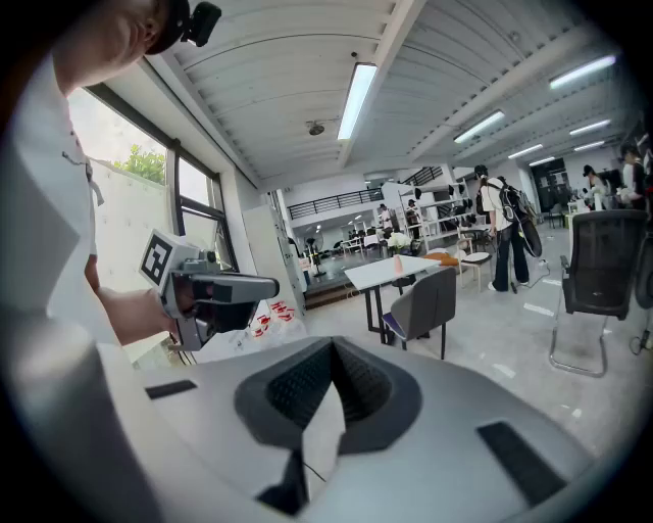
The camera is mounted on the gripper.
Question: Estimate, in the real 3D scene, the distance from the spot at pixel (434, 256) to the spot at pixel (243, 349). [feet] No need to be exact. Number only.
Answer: 11

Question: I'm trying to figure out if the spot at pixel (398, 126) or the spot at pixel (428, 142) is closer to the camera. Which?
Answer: spot at pixel (398, 126)

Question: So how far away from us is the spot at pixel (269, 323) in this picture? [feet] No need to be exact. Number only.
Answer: 5

